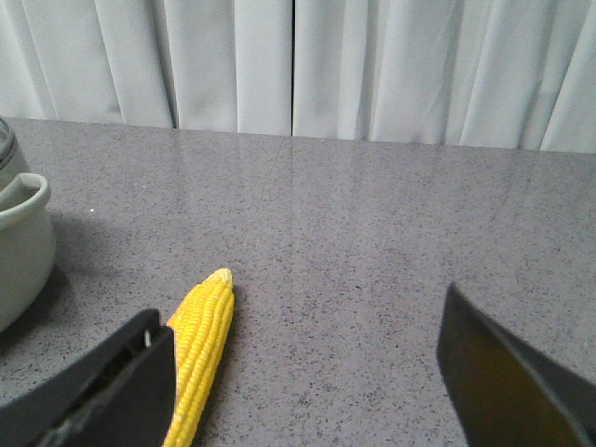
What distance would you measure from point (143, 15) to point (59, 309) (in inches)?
18.29

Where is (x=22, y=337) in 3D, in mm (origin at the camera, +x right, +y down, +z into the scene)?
(-223, 102, 378)

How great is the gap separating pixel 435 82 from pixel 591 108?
0.227 m

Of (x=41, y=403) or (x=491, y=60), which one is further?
(x=491, y=60)

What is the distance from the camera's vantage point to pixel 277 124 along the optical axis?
2.414 feet

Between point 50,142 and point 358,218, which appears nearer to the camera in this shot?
point 358,218

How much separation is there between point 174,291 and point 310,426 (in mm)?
181

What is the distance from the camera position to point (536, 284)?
445 mm

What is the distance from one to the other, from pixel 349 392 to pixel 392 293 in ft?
0.389

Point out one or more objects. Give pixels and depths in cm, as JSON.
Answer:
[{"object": "corn", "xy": [201, 364], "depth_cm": 31.1}]

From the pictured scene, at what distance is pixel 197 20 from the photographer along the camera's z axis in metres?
0.672

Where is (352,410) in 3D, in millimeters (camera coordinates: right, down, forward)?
(41, 140, 326)

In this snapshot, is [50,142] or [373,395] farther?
[50,142]

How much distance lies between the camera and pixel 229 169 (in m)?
0.642

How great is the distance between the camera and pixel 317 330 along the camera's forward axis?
0.389 meters

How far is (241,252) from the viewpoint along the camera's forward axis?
0.480 m

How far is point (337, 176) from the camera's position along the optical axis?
2.062 ft

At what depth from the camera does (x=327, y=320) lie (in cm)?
39.9
